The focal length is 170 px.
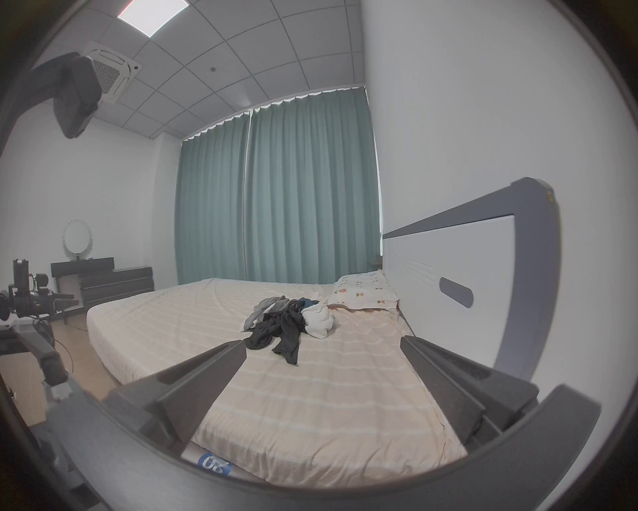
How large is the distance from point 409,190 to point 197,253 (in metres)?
2.95

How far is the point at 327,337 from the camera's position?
0.67 m

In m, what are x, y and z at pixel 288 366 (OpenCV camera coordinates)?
(-0.093, 0.352, 0.487)

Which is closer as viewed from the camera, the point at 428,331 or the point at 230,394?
the point at 230,394

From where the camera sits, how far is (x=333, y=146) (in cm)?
186.8

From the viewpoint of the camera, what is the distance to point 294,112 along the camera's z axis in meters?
1.93

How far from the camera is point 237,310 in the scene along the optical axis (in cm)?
96.9

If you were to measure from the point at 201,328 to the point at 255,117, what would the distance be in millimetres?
2794

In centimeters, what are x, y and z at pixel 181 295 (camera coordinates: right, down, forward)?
(-113.0, 33.0, 117.2)

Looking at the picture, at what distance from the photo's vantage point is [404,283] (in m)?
0.78

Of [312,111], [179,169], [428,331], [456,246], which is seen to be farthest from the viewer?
[179,169]

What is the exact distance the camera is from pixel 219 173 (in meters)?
2.24

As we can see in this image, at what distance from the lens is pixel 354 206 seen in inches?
74.04

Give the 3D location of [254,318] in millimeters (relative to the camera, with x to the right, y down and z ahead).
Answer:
(-290, 282, 727)

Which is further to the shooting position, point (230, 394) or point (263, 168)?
point (263, 168)

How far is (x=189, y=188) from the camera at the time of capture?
2.41m

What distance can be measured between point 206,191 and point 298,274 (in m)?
1.97

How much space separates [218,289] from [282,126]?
2.18 m

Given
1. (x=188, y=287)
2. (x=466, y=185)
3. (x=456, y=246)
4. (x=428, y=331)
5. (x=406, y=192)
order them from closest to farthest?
(x=466, y=185) < (x=456, y=246) < (x=428, y=331) < (x=406, y=192) < (x=188, y=287)

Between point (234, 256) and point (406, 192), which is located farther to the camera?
point (234, 256)

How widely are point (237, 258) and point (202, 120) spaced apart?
2.45 m

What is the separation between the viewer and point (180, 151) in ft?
8.02

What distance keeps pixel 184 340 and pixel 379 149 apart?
203.3 cm
